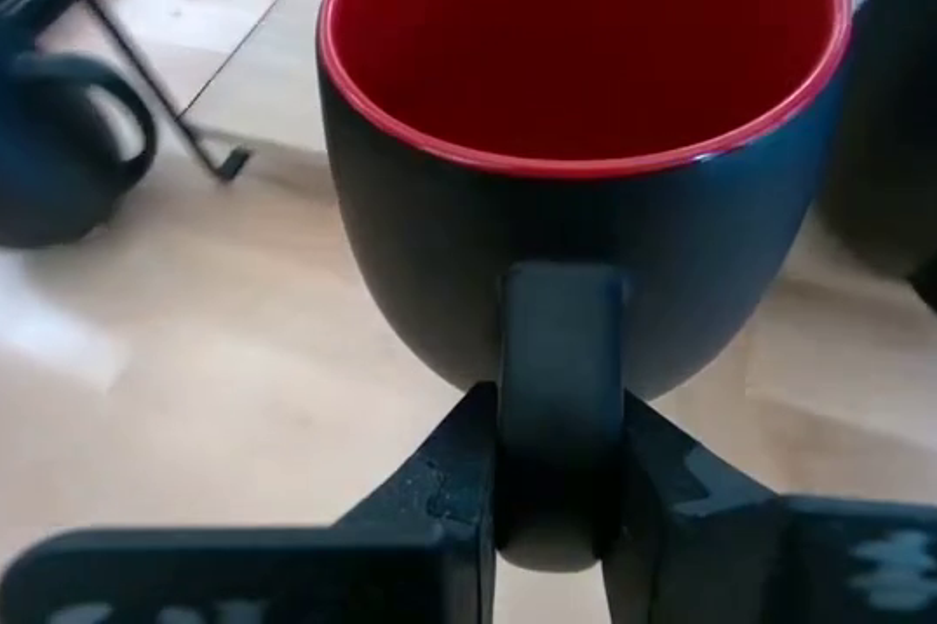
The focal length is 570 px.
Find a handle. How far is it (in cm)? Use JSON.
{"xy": [559, 420], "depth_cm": 7.9}
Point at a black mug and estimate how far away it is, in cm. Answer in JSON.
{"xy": [30, 176], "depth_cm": 27.5}
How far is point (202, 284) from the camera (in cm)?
30.3
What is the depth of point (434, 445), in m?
0.077
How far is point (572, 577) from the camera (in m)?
0.217
